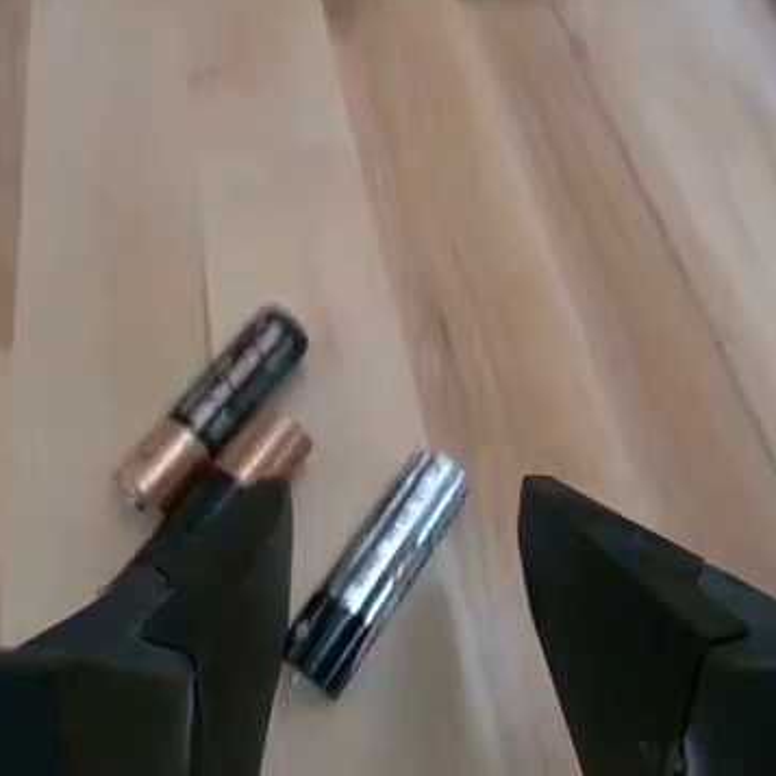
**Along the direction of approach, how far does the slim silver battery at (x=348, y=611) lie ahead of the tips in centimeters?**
0.6

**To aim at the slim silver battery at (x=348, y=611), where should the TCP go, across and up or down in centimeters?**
0.9 to the left and 2.4 down

